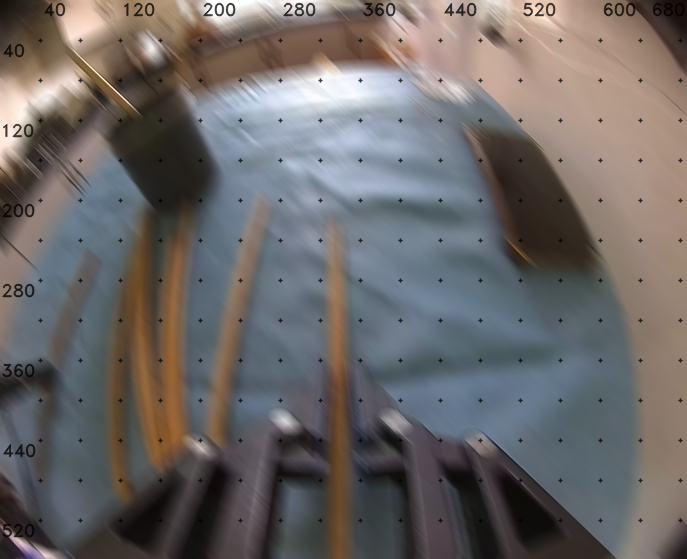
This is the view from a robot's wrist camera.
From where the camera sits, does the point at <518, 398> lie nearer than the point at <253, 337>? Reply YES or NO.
YES.
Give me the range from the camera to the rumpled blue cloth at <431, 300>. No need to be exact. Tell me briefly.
Its depth is about 14cm.
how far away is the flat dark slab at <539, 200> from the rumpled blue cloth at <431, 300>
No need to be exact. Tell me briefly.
Close to 13cm.
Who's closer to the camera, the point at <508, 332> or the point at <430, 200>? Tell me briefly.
The point at <508, 332>, it seems.
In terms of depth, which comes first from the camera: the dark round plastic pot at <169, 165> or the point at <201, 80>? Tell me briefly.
The dark round plastic pot at <169, 165>.
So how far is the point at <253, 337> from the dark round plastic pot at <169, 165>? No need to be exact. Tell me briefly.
The distance is about 16cm.
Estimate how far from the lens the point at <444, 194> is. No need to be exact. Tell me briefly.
The depth is 19cm.
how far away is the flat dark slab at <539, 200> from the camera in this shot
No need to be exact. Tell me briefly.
Somewhere near 17cm.
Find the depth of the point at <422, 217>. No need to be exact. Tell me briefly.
About 18cm from the camera.
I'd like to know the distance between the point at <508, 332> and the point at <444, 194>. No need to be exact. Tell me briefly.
Approximately 11cm.
